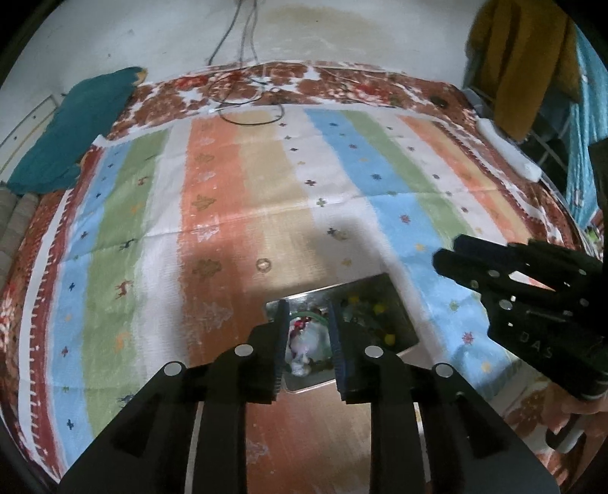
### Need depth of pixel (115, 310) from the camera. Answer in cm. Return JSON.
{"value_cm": 23.4}

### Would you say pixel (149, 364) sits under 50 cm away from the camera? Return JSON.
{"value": true}

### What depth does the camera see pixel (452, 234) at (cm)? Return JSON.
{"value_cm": 38.5}

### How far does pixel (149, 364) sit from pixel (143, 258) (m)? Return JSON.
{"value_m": 0.155}

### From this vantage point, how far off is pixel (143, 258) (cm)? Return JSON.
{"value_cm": 28.3}

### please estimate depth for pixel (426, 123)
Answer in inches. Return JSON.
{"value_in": 27.1}

